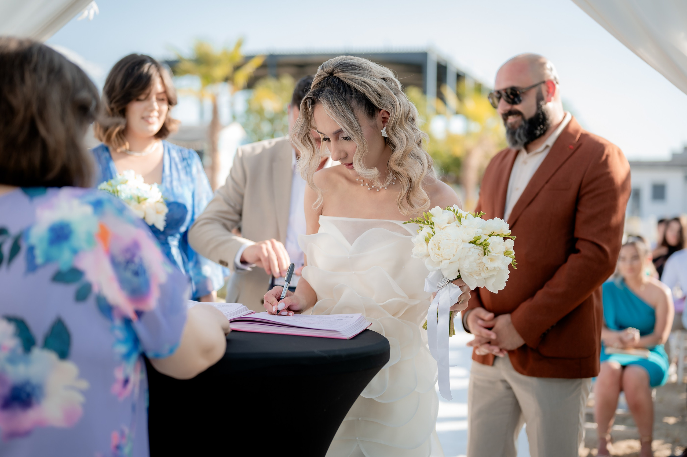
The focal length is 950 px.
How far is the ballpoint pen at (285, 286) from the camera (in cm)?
223.0
